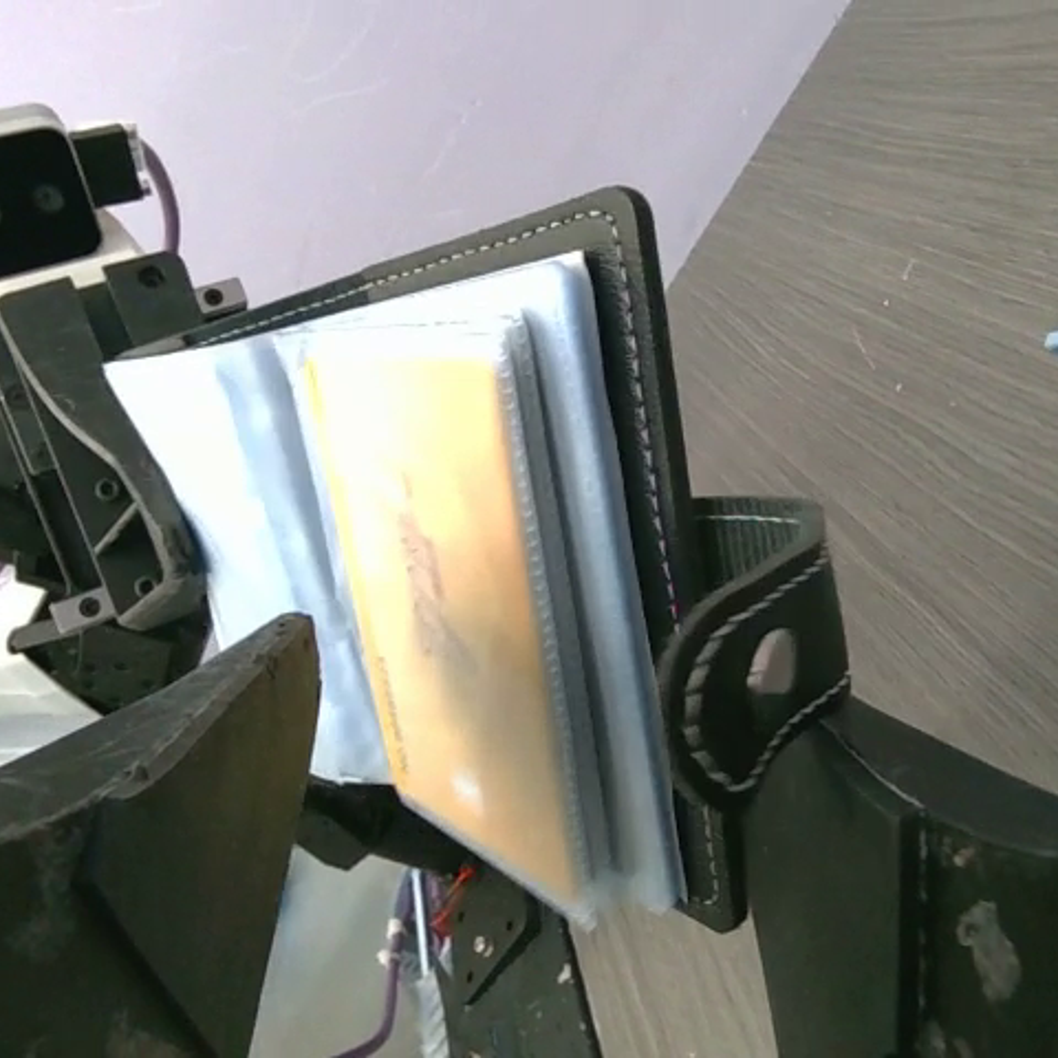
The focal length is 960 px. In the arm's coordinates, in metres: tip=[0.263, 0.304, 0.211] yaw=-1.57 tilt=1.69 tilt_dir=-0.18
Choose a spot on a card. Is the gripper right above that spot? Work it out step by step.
Card: pixel (444, 596)
Spot straight below the gripper: (514, 639)
Offset right in the picture ≈ 0.000 m
Offset up in the picture ≈ 0.002 m
Picture right, in the arm's axes = (cos(yaw), sin(yaw)) = (cos(-1.57), sin(-1.57)) = (0.001, -1.000)
Picture up, in the arm's axes = (-sin(yaw), cos(yaw)) = (1.000, 0.001)
Move = offset right * picture right + offset up * picture up = 0.000 * (0.001, -1.000) + 0.002 * (1.000, 0.001) = (0.002, 0.000) m
New position = tip + move = (0.263, 0.304) + (0.002, 0.000) = (0.265, 0.304) m
Distance to move = sqrt(0.002^2 + 0.000^2) = 0.002 m
Lined up (within 0.02 m)? 0.002 < 0.02, so yes
